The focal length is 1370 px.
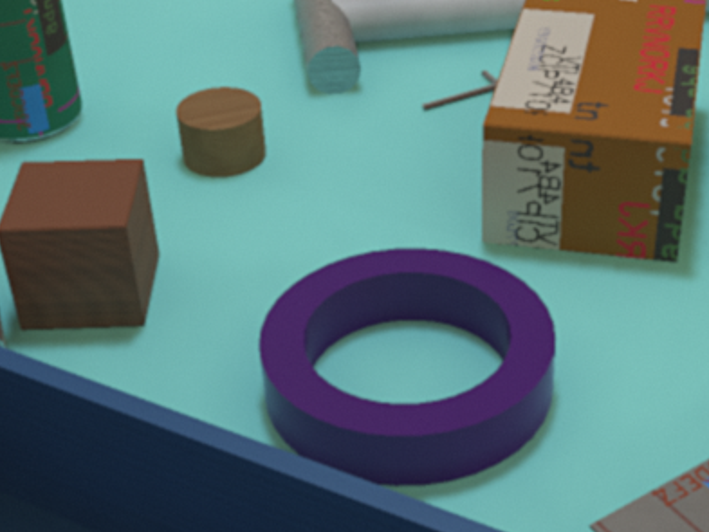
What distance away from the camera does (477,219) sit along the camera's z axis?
60.0 cm

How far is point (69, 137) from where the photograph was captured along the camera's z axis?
2.203ft

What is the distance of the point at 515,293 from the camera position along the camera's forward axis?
51.6cm

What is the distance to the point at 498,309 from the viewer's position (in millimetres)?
512

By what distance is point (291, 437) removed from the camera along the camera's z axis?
1.590ft

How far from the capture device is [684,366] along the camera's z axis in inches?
20.20

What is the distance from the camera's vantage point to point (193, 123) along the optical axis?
627 millimetres

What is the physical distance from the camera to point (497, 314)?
0.52 meters
